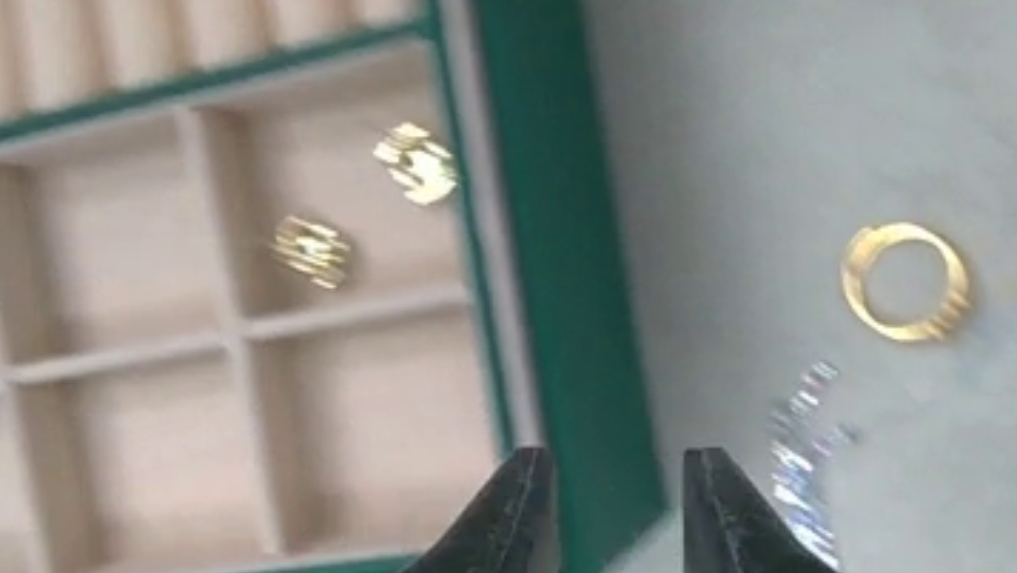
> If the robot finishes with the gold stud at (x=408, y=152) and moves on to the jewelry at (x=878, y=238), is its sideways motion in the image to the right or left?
Right.
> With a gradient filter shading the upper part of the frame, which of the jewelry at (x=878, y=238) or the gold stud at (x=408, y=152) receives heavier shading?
The gold stud.
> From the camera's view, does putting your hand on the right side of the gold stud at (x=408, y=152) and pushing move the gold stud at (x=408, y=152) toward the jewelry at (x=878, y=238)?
No.
